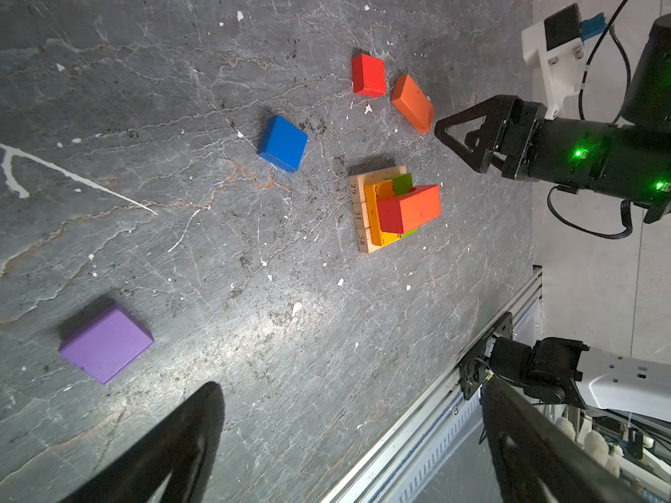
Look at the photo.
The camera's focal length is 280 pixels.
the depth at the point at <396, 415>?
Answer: 36.7 centimetres
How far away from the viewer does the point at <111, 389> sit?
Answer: 18.7 centimetres
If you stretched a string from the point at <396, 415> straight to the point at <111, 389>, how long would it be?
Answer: 30.5 centimetres
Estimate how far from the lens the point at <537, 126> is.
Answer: 24.5 centimetres
